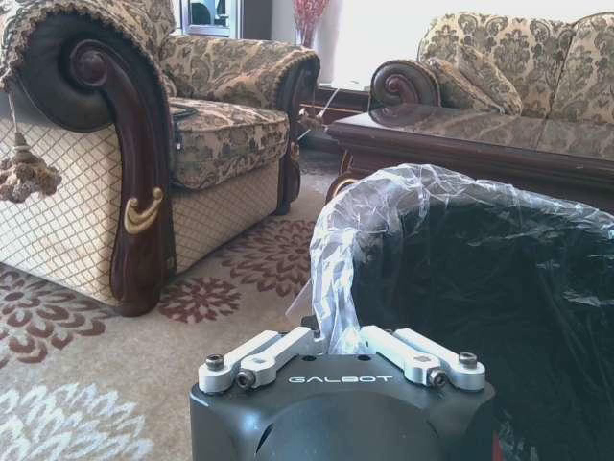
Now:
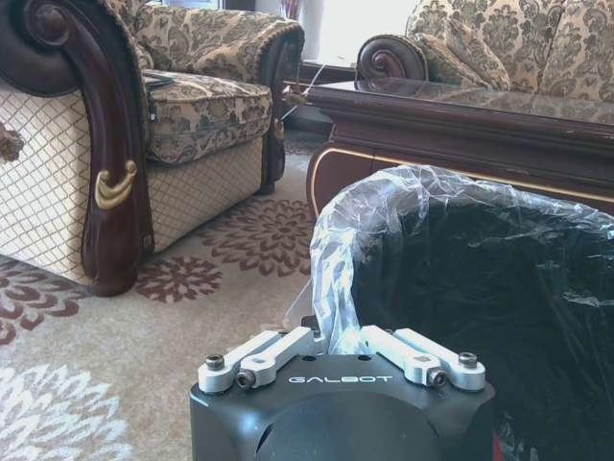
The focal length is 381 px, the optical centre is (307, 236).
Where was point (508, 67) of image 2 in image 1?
[520, 89]
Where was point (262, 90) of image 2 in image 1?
[279, 117]
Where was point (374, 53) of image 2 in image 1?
[387, 77]
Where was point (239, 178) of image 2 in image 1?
[256, 200]
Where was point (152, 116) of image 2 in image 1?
[177, 146]
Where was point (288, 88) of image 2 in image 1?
[303, 111]
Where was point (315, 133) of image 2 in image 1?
[328, 152]
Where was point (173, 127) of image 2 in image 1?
[197, 155]
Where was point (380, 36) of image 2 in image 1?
[393, 61]
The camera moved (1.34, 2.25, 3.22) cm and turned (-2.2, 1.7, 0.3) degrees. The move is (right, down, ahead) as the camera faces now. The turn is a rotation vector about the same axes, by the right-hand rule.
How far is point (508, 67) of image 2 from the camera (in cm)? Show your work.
Same point in image 1: (520, 89)
Lens distortion: small
With the camera's turn undone = (520, 89) rotated by (2.2, -1.7, -0.3) degrees = (508, 73)
Parallax in y = 73 - 67 = 6 px, too small to triangulate
Estimated depth ≈ 204.3 cm
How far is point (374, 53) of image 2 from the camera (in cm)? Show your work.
Same point in image 1: (387, 77)
Lens distortion: small
With the camera's turn undone = (387, 77) rotated by (2.2, -1.7, -0.3) degrees = (376, 60)
Parallax in y = 60 - 53 = 7 px, too small to triangulate
Estimated depth ≈ 174.0 cm
